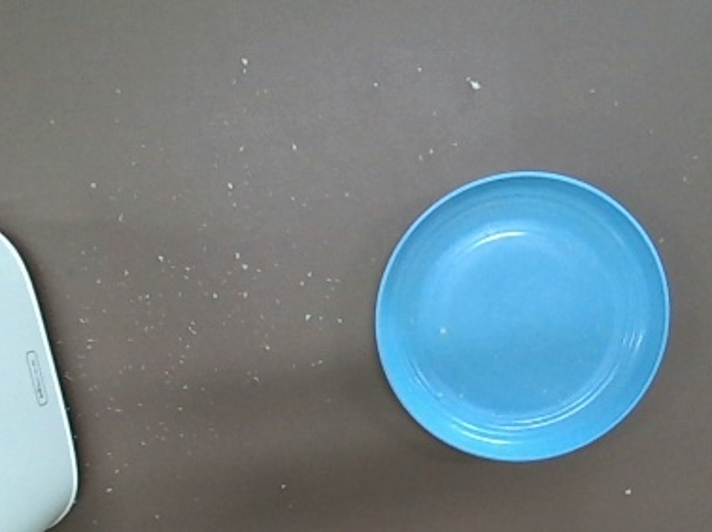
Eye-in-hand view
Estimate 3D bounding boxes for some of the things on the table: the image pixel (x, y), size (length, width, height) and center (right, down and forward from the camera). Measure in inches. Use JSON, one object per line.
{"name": "blue plate", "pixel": [522, 315], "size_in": [7.6, 7.6, 0.8], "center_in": [4.5, 1.5, 20.0]}

